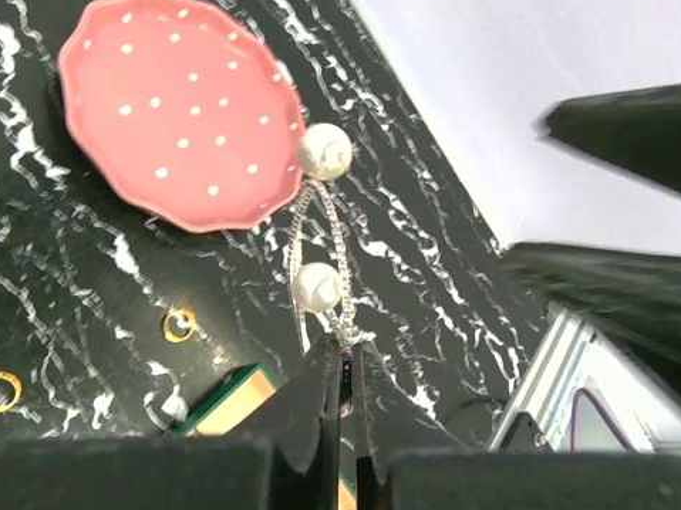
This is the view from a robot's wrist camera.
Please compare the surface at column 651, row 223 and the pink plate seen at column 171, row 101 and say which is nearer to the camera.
the pink plate seen at column 171, row 101

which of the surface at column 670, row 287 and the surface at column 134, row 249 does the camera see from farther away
the surface at column 134, row 249

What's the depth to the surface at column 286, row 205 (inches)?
19.2 inches

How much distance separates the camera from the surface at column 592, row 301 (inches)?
4.9 inches

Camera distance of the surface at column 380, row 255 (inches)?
21.3 inches

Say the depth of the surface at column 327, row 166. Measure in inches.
5.9 inches

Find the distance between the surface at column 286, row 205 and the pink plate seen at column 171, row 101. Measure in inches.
4.9 inches

